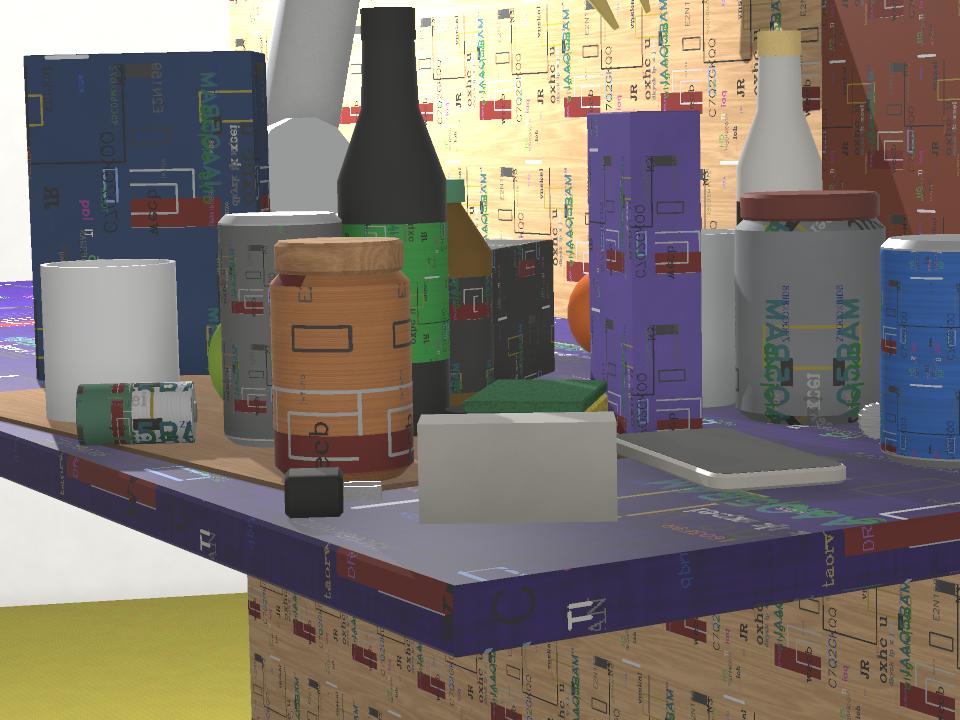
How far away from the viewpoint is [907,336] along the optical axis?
1026mm

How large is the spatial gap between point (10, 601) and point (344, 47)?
309.1cm

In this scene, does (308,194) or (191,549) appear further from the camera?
(308,194)

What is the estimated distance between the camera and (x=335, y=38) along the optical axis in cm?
168.9

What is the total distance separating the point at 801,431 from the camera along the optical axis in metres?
1.158

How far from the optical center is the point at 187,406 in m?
1.123

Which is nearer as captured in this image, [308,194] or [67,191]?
[67,191]

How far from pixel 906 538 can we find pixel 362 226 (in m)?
0.375

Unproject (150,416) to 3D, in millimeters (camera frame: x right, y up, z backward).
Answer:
(-175, -30, -1122)

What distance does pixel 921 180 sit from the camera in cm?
123.7

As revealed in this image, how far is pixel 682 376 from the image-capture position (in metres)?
1.136

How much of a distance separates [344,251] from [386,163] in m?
0.163

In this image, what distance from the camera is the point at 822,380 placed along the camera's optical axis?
1.172m

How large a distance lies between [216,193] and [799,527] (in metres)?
0.676

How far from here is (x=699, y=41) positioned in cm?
183.1

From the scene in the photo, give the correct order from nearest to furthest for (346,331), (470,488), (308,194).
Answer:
(470,488), (346,331), (308,194)

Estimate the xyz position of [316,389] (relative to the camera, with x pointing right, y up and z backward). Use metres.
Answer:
(-0.076, -0.014, -0.986)
